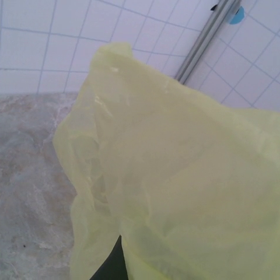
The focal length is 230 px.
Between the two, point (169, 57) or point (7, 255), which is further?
point (169, 57)

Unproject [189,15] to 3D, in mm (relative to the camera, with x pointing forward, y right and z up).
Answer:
(586, 127, 319)

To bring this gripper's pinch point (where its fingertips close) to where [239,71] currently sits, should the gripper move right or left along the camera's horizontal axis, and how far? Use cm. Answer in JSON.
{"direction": "right", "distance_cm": 27.5}

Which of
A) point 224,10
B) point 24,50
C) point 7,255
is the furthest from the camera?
point 224,10

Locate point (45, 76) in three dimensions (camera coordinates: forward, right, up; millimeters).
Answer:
(473, -195, 132)

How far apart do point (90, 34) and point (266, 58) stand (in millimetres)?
439

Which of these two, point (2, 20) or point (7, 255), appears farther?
point (2, 20)

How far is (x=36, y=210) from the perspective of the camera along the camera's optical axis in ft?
0.98

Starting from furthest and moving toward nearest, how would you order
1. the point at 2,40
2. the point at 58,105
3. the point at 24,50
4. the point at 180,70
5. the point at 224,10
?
the point at 180,70
the point at 224,10
the point at 58,105
the point at 24,50
the point at 2,40

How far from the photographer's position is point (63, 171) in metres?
0.36

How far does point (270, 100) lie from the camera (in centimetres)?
58.6

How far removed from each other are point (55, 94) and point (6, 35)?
140 mm

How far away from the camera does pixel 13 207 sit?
28.8 cm

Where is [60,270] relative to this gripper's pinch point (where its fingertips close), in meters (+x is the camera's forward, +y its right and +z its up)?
(0.166, -0.093, -0.118)

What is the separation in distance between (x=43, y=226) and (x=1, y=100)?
25.1cm

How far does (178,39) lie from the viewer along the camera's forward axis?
2.060 feet

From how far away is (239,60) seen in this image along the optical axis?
2.047ft

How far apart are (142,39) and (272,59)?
329 mm

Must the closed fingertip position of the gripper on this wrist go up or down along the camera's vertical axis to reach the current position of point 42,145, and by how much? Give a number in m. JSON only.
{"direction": "up", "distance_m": 0.025}

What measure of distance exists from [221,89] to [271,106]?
0.14 metres

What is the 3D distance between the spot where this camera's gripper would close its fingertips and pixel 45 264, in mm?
225

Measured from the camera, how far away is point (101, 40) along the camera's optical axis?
48.9cm

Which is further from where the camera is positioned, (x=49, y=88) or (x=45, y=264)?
(x=49, y=88)

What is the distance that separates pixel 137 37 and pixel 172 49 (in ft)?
0.48

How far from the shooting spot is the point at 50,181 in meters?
0.34

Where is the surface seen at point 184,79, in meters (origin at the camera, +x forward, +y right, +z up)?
(0.740, 0.143, 0.197)

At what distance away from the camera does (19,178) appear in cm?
31.8
